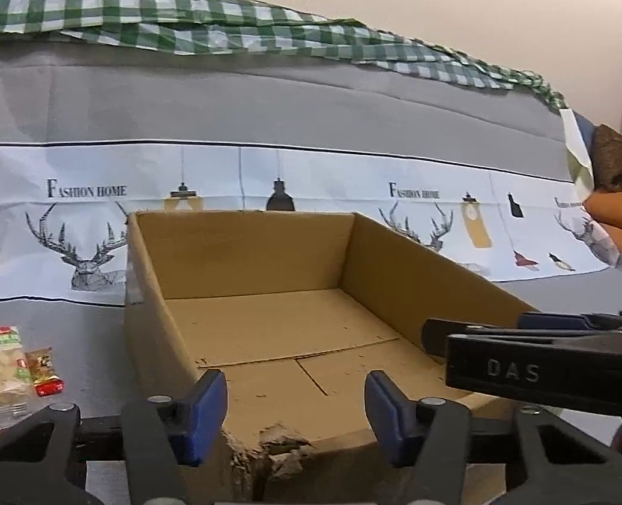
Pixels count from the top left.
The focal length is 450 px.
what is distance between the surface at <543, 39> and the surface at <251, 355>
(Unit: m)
1.488 metres
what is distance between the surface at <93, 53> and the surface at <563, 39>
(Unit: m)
1.558 metres
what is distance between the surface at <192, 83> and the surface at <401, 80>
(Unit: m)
0.447 metres
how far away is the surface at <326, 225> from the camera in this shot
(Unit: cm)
55.0 centimetres
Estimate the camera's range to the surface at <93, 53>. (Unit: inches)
23.2 inches
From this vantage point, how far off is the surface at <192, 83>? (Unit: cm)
68.1 centimetres
